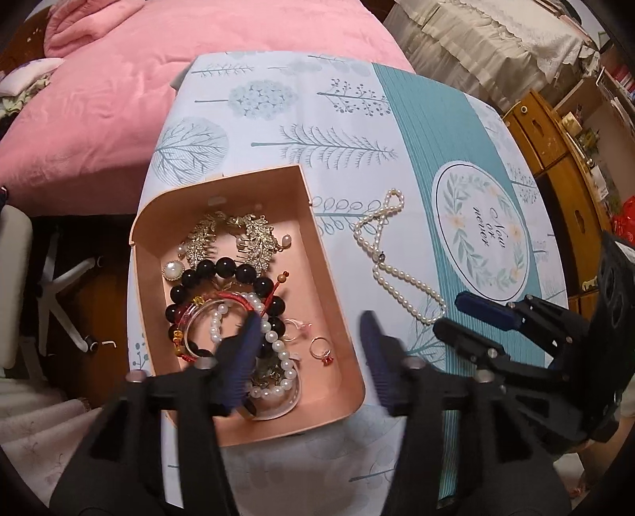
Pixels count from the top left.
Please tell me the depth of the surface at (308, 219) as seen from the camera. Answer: 0.173 meters
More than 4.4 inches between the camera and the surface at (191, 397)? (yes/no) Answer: no
